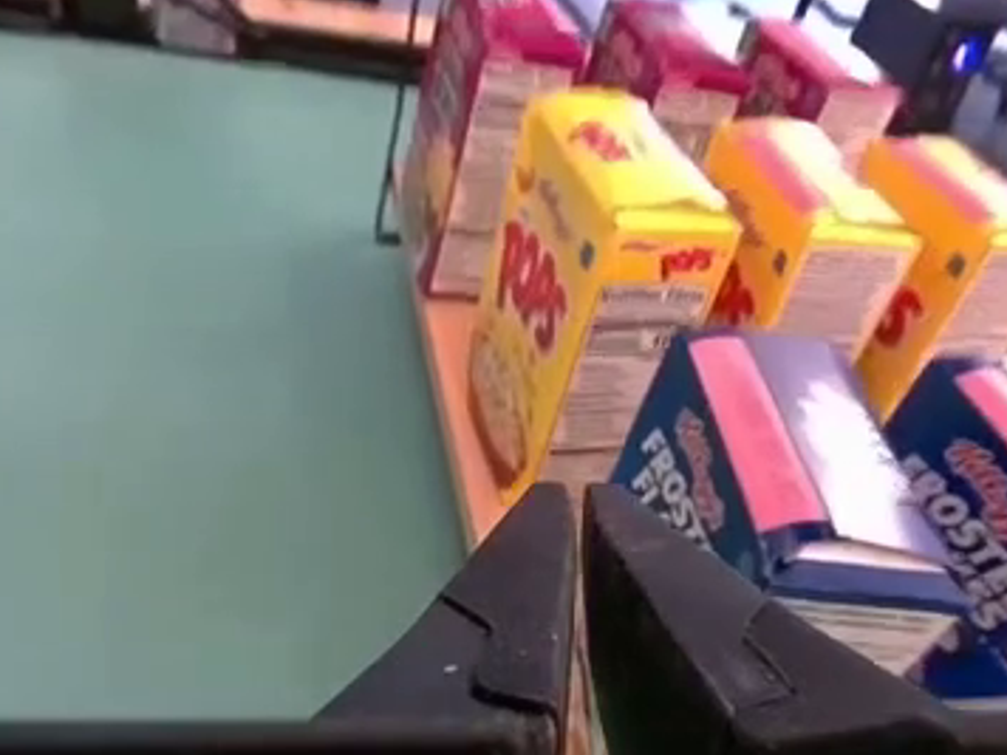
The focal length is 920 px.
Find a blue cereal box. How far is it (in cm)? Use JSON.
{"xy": [759, 465], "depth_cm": 17.2}
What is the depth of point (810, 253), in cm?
26.9
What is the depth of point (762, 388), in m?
0.189
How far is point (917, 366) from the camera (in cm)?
32.4
